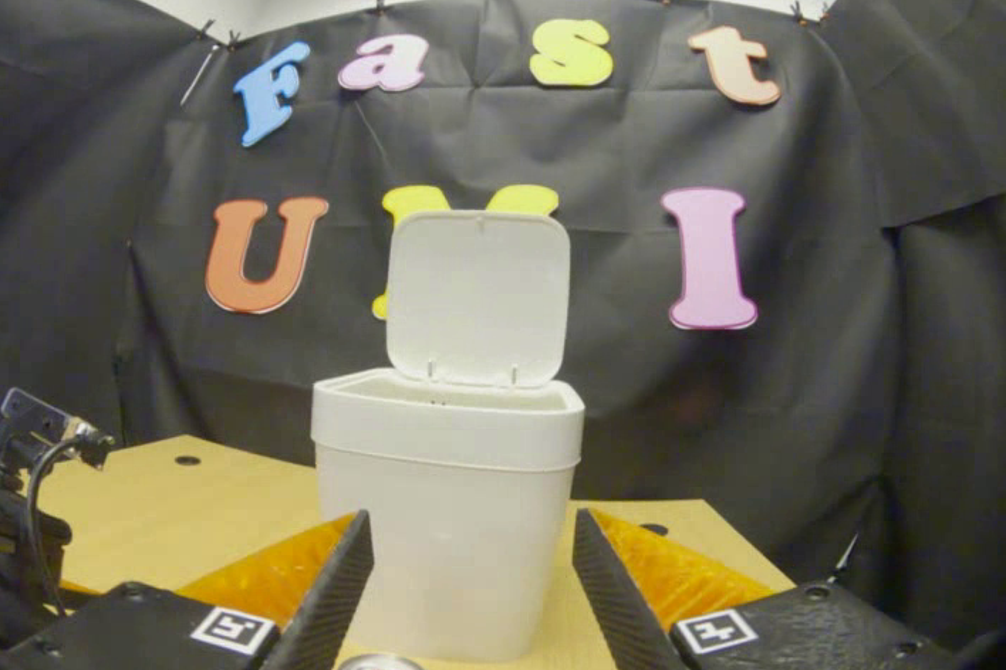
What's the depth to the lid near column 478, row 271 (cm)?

47.0 centimeters

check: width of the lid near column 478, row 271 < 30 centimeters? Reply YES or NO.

YES

